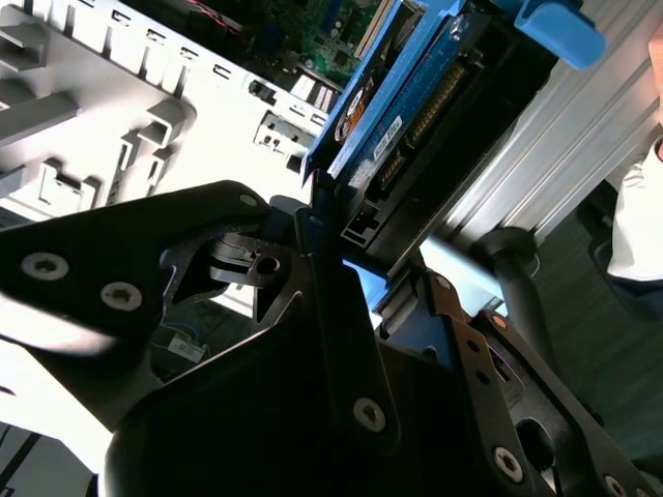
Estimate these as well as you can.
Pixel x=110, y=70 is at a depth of 42 cm.
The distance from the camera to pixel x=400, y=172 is 12 cm.
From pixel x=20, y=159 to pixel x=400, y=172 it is 54 cm.
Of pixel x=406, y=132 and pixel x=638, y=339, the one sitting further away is pixel x=638, y=339.
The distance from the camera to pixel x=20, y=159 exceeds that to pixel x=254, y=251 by 37 cm.
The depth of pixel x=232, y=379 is 7 cm.
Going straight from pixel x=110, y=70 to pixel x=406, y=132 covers 43 cm.
